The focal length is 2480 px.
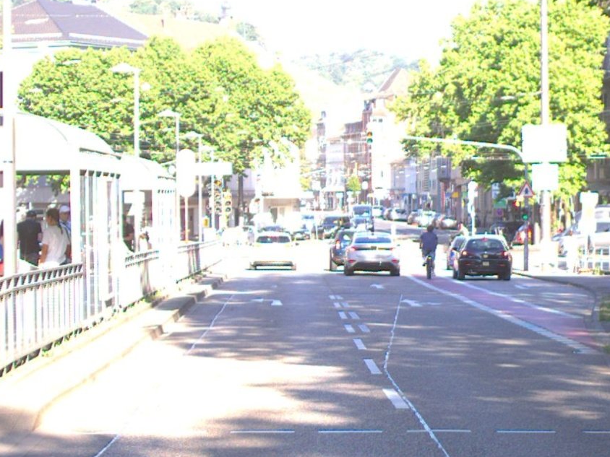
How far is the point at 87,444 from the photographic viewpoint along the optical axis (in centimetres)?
1908

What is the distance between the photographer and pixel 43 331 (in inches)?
1015

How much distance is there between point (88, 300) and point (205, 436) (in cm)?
1152

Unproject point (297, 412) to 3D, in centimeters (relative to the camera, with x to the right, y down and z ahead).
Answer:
(-7, 164, 2219)

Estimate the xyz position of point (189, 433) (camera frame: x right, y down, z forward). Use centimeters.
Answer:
(-93, 164, 1997)

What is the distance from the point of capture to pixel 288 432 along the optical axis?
19.9 metres

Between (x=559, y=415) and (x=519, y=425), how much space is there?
136cm

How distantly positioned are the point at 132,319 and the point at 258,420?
1741 cm

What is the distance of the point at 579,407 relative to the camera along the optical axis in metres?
22.7

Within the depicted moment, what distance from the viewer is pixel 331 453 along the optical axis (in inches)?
722

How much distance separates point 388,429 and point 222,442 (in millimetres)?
1742

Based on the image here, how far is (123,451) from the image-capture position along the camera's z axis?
18538 millimetres

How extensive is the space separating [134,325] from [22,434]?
17.0 m

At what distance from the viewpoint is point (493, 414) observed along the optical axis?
2188 centimetres

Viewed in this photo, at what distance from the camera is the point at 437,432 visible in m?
19.9

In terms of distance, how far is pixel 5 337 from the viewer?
74.2ft

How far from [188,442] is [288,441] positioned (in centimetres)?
78

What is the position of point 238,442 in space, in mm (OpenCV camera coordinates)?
(-512, 1649, 19222)
